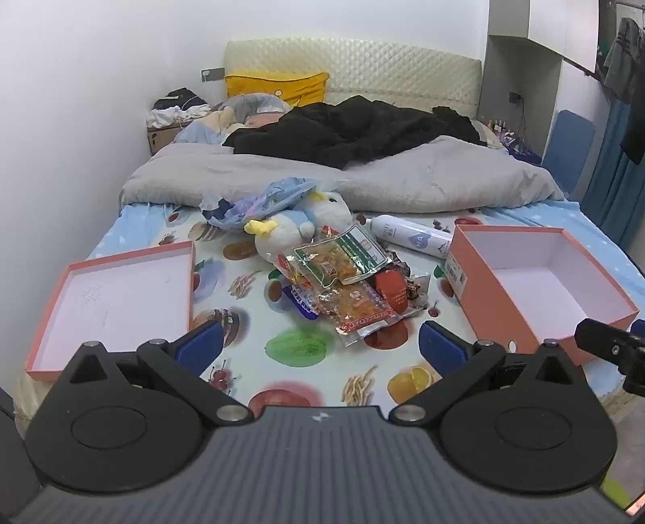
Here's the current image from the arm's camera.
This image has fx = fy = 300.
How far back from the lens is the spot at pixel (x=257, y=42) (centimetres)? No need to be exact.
Close to 159cm.
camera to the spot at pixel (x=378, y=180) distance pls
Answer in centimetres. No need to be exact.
78cm, roughly.
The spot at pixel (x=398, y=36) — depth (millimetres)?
Somewhere near 1621mm.
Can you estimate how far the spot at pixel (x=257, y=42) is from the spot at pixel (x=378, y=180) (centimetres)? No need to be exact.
It's about 155cm.
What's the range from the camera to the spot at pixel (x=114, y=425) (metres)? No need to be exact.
About 0.05m.
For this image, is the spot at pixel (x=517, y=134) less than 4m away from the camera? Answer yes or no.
yes
